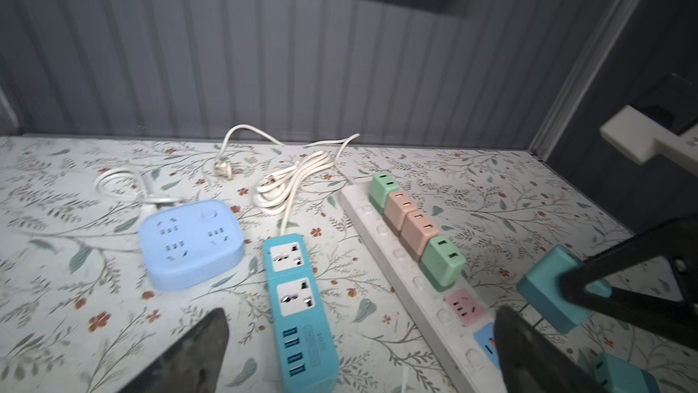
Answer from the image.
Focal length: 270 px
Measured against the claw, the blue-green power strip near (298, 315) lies left.
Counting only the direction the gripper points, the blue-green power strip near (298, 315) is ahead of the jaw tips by 115 millimetres.
